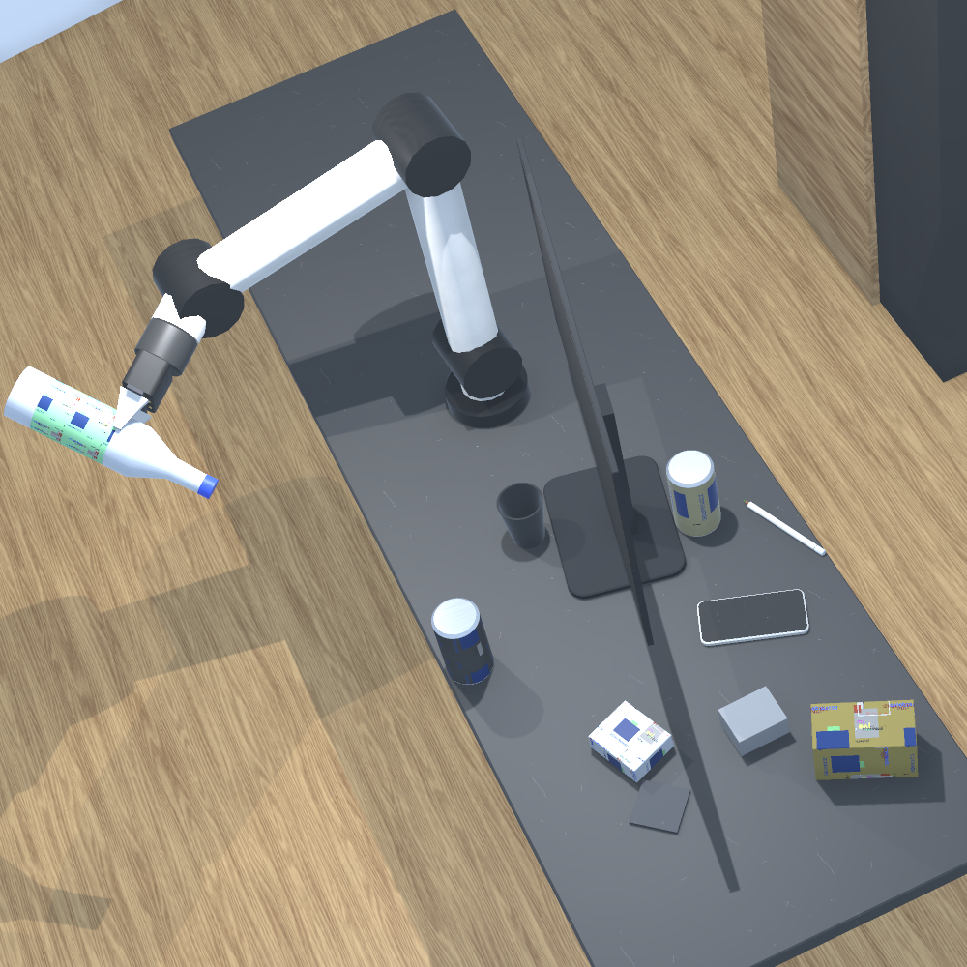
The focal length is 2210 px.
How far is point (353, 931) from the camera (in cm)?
361.5
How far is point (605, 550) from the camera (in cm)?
312.0
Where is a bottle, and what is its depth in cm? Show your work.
Pixel: (98, 431)
Opposite edges: (12, 389), (214, 489)
Size in pixels = √((214 − 12)² + (489 − 389)²) = 225 px
Actual size ≈ 30.4 cm
Distance from the camera = focal length × actual size ÷ size in pixels = 2210 × 30.4 ÷ 225 = 298.6 cm
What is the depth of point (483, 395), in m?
3.254
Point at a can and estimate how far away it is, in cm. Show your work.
Pixel: (462, 640)
Opposite edges: (440, 648), (485, 633)
Size in pixels = √((485 − 440)² + (648 − 633)²) = 47 px
Actual size ≈ 6.4 cm
Distance from the camera = focal length × actual size ÷ size in pixels = 2210 × 6.4 ÷ 47 = 300.9 cm
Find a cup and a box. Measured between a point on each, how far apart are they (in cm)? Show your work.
Cup: at (522, 513), depth ≈ 316.8 cm
Box: at (864, 740), depth ≈ 278.5 cm
Difference in the image plane ≈ 50.9 cm
Depth difference = 316.8 − 278.5 = 38.3 cm
Distance = √(difference in the image plane² + depth difference²) = √(50.9² + 38.3²) = 63.7 cm
